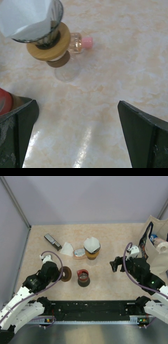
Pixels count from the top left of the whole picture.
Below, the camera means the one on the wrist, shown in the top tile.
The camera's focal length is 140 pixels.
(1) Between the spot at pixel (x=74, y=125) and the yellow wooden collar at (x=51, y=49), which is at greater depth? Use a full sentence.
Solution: Of the spot at pixel (x=74, y=125) and the yellow wooden collar at (x=51, y=49), the more distant from the viewpoint is the spot at pixel (x=74, y=125).
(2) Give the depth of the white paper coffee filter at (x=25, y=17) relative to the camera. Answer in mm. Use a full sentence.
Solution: The photo places the white paper coffee filter at (x=25, y=17) at a depth of 239 mm.
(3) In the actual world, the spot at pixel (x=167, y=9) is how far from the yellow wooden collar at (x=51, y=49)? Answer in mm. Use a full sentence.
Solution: The spot at pixel (x=167, y=9) and the yellow wooden collar at (x=51, y=49) are 405 mm apart.
